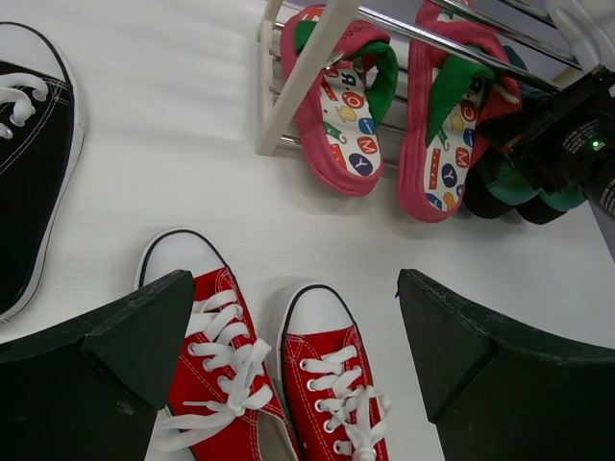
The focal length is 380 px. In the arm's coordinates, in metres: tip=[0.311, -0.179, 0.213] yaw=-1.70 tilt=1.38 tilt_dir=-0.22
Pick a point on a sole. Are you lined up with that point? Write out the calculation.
Sole: at (7, 316)
Going straight down, the gripper lands at: (219, 343)
Gap right in the picture ≈ -0.140 m
Gap up in the picture ≈ 0.015 m
Picture right, in the arm's axes = (cos(yaw), sin(yaw)) = (cos(-1.70), sin(-1.70)) = (-0.129, -0.992)
Picture up, in the arm's axes = (-sin(yaw), cos(yaw)) = (0.992, -0.129)
Move = gap right × picture right + gap up × picture up = -0.140 × (-0.129, -0.992) + 0.015 × (0.992, -0.129) = (0.033, 0.137) m
New position = tip + move = (0.311, -0.179) + (0.033, 0.137) = (0.344, -0.042) m
Distance to move = √(0.033² + 0.137²) = 0.141 m
Lined up (within 0.02 m)? 0.141 ≥ 0.02, so no
